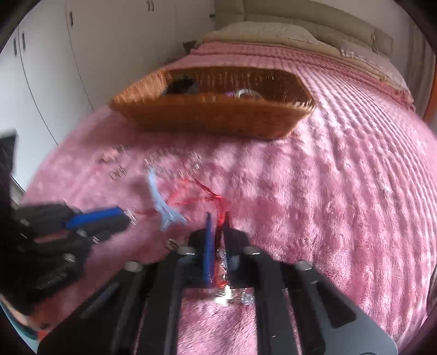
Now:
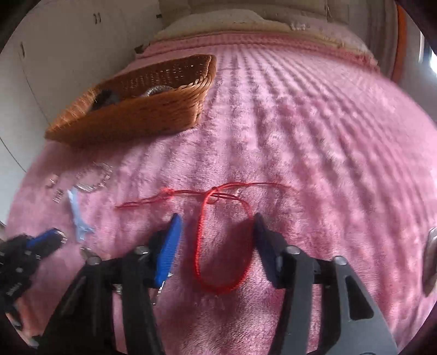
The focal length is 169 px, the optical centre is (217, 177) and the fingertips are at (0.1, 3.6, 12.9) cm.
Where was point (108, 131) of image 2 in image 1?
[191, 121]
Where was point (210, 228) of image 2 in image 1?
[311, 231]
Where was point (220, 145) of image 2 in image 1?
[311, 162]
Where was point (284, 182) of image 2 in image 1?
[357, 202]
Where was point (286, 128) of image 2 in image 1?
[354, 158]
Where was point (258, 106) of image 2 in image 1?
[332, 132]
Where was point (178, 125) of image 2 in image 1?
[274, 135]
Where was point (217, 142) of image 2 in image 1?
[308, 159]
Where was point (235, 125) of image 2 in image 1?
[318, 146]
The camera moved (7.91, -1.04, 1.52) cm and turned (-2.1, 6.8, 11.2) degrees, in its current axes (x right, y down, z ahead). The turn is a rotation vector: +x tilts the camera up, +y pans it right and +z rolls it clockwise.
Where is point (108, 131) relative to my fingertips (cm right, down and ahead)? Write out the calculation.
Match in image 1: (191, 121)
Lens distortion: too large to triangulate
Depth ~ 17.3 cm
Right of the camera ~ -13.6 cm
Down from the camera ~ -5.7 cm
Offset = (right, down, depth) - fingertips = (-13.6, -5.7, 17.3) - (0.1, 3.6, 12.9) = (-13.7, -9.3, 4.4) cm
Would closing now pinch that exact spot? no
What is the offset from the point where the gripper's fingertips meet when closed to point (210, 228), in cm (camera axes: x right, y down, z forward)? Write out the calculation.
Match in image 1: (311, 231)
Lens distortion: too large to triangulate
Depth ~ 11.9 cm
Right of the camera = (x - centre x) * depth / focal length = (210 - 217) * 11.9 / 169 = -0.5 cm
Down from the camera = (y - centre y) * depth / focal length = (228 - 177) * 11.9 / 169 = 3.6 cm
Offset = (right, down, depth) - fingertips = (-0.5, 3.6, 11.9) - (0.1, 3.6, 12.9) = (-0.6, 0.0, -1.0) cm
Would closing now pinch that exact spot? yes
